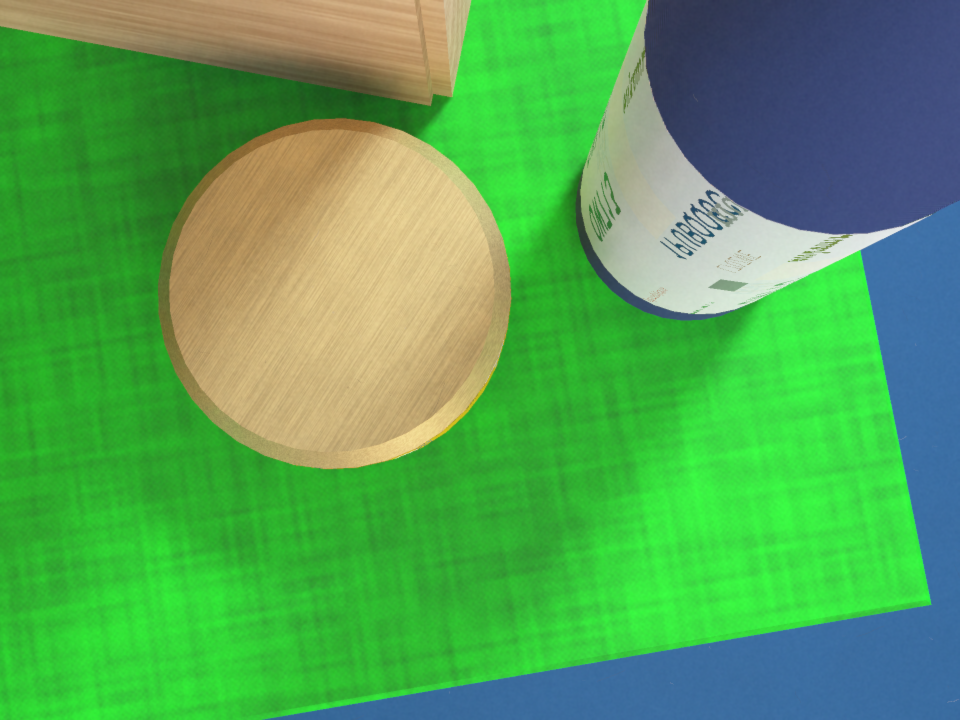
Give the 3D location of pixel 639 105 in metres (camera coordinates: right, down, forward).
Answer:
(0.027, -0.042, 0.162)

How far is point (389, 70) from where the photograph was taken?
24.8 cm

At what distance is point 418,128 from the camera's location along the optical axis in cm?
26.8

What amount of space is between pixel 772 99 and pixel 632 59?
0.151 ft

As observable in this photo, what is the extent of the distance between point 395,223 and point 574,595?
0.11 meters

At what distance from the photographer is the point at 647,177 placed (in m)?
0.17

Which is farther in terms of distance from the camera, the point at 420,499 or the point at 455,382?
the point at 420,499

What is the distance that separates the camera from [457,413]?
0.23 m

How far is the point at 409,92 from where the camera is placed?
0.858 feet

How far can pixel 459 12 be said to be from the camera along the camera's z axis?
0.808 ft

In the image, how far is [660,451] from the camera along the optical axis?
0.26m

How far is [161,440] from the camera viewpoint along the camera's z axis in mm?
262

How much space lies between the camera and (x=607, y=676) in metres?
0.97

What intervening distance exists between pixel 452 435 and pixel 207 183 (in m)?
0.09

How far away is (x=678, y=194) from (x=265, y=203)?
108 mm

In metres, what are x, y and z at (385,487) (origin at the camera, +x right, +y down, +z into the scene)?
(-0.025, 0.034, 0.261)

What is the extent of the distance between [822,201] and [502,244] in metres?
0.11

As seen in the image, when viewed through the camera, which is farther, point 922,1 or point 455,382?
point 455,382

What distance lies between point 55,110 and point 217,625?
0.485 feet

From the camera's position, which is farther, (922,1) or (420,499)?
(420,499)

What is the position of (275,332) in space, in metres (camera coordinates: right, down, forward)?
(-0.048, -0.006, 0.229)

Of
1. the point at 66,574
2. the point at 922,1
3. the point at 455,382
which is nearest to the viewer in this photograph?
the point at 922,1

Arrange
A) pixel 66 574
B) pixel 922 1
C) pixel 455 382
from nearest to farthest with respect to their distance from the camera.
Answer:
pixel 922 1 → pixel 455 382 → pixel 66 574
